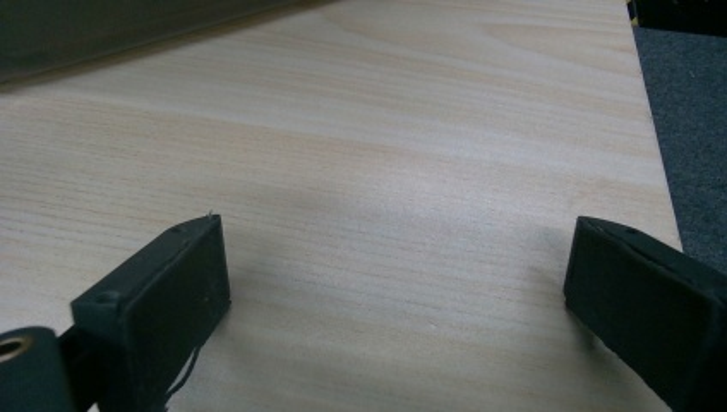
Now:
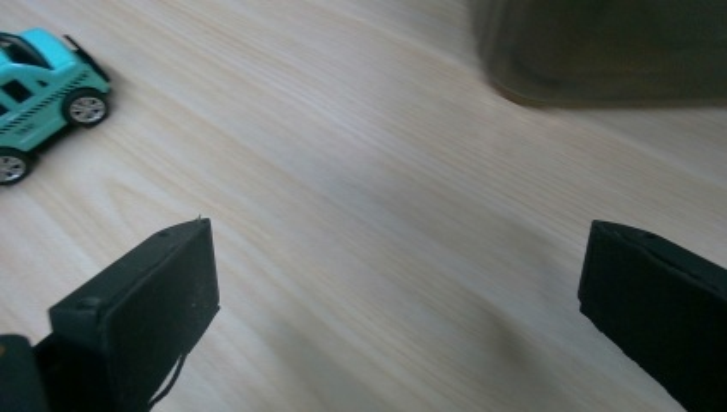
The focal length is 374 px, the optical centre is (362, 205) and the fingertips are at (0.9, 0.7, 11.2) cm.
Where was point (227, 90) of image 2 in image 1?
out of view
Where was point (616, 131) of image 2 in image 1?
[91, 92]
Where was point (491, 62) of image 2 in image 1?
out of view
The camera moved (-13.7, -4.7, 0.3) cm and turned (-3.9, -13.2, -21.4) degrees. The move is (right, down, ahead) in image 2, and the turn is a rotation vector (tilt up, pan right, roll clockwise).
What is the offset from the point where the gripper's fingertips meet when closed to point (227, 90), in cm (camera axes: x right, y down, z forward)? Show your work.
Match in image 1: out of view, so can't triangulate
Estimated depth: about 16.0 cm
Right of the camera = (x - centre x) * depth / focal length = (227 - 362) * 16.0 / 374 = -5.8 cm
Down from the camera = (y - centre y) * depth / focal length = (90 - 205) * 16.0 / 374 = -4.9 cm
From the fingertips = (right, down, depth) - fingertips = (-5.8, -4.9, 16.0) - (0.9, 0.7, 11.2) = (-6.7, -5.6, 4.8) cm
Would closing now pinch that exact spot? no
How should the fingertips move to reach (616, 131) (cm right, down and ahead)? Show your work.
Match in image 1: (91, 92)
Lens distortion: small
With the camera's turn undone = (91, 92) rotated by (3.9, 13.2, 21.4) degrees = (254, 9)
Disparity in x = 254 - 616 = -362 px
Pixels from centre = 254 - 362 = -108 px
Depth = (focal length * move right - pixels from centre * move ahead) / disparity = (374 * (-13.7) - (-108) * 0.3) / (-362) = (-5123.8 - (-32.4)) / (-362) = -5091.4 / (-362) = 14.1 cm
Right of the camera = (x - centre x) * depth / focal length = (616 - 362) * 14.1 / 374 = 9.6 cm
Down from the camera = (y - centre y) * depth / focal length = (131 - 205) * 14.1 / 374 = -2.8 cm
From the fingertips = (right, down, depth) - fingertips = (9.6, -2.8, 14.1) - (0.9, 0.7, 11.2) = (8.7, -3.5, 2.9) cm
Would closing now pinch that exact spot? no
